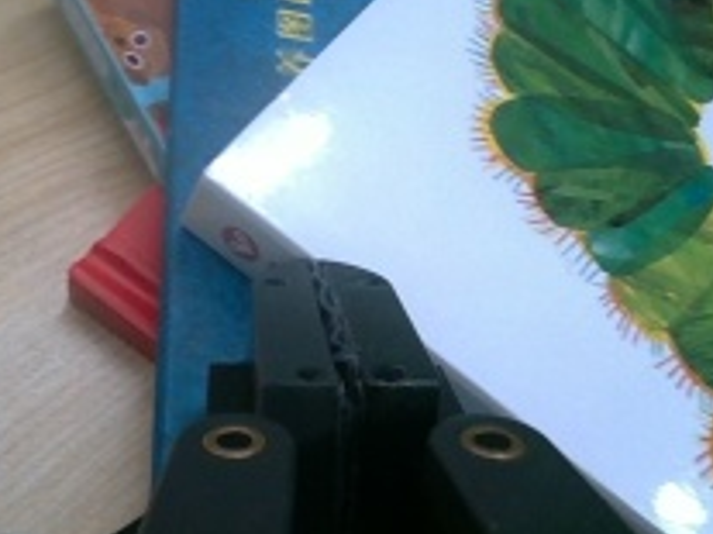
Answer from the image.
- What's the depth of pixel column 604, row 218 in this frame? Tell me briefly.
- Close to 4.7 in.
- Are the camera and pixel column 225, row 215 separated by more than 3 in?
- yes
- Work out how far pixel column 5, row 418 is from the camera's viewpoint. Tell me briefly.
- Maybe 4.7 in.
- If I'm looking through this camera, how far away is the red book at column 118, row 291? Tell me briefly.
- Its depth is about 5.0 in.
- Camera distance of pixel column 642, row 411? Tell me briefly.
- 4.1 in, roughly.
